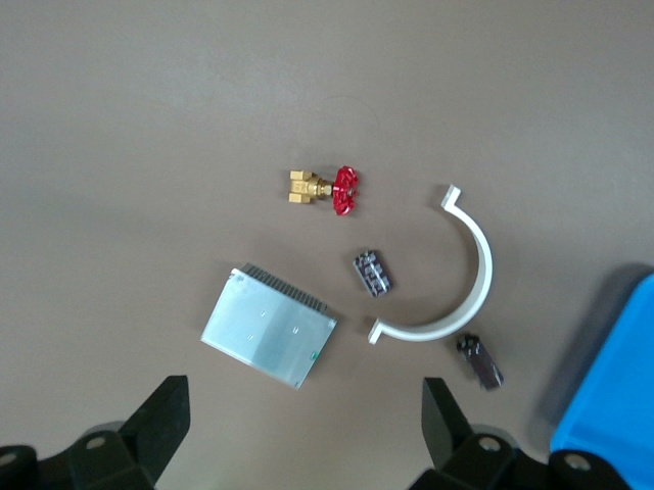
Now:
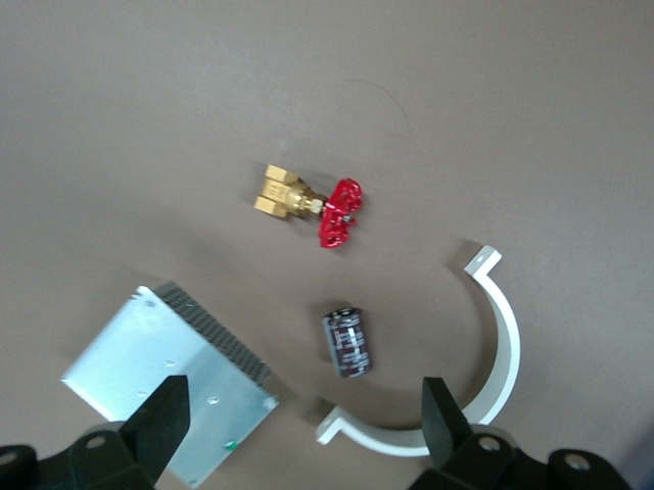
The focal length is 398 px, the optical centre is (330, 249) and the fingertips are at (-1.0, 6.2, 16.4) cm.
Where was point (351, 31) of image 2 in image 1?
[322, 63]
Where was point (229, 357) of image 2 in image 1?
[298, 301]
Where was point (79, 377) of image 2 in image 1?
[210, 335]
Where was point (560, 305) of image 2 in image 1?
[515, 212]
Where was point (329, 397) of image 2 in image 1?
[370, 313]
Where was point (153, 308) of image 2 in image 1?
[243, 281]
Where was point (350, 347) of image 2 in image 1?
[374, 275]
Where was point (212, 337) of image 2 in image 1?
[284, 291]
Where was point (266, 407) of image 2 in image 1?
[330, 326]
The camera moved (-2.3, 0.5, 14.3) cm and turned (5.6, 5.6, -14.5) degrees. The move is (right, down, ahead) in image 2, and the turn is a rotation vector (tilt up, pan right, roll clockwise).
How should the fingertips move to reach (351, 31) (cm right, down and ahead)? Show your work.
In image 1: (322, 63)
Lens distortion: small
With the camera's turn undone = (322, 63) rotated by (-5.6, -5.6, 14.5) degrees = (325, 107)
Parallax in y = 107 - 31 = 76 px
Pixels from centre = 107 - 249 = -142 px
Depth = (focal length · move down - pixels from centre · move ahead) / parallax = (398 · 0.5 - (-142) · 14.3) / 76 = (199 - (-2030.6)) / 76 = 2229.6 / 76 = 29.3 cm
Right of the camera ≈ 1.5 cm
Down from the camera ≈ -16.3 cm
Offset = (right, down, depth) - fingertips = (1.5, -16.3, 29.3) - (-1.0, 6.2, 16.4) = (2.5, -22.5, 12.9) cm
Would closing now pinch that exact spot? no
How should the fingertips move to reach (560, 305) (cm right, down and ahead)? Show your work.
In image 1: (515, 212)
Lens distortion: small
With the camera's turn undone = (515, 212) rotated by (-5.6, -5.6, 14.5) degrees = (469, 292)
Parallax in x = 469 - 560 = -91 px
Pixels from centre = 469 - 330 = 139 px
Depth = (focal length · move right - pixels from centre · move ahead) / parallax = (398 · (-2.3) - 139 · 14.3) / (-91) = (-915.4 - 1987.7) / (-91) = -2903.1 / (-91) = 31.9 cm
Right of the camera ≈ 18.7 cm
Down from the camera ≈ 4.6 cm
Offset = (right, down, depth) - fingertips = (18.7, 4.6, 31.9) - (-1.0, 6.2, 16.4) = (19.7, -1.6, 15.5) cm
Would closing now pinch that exact spot? no
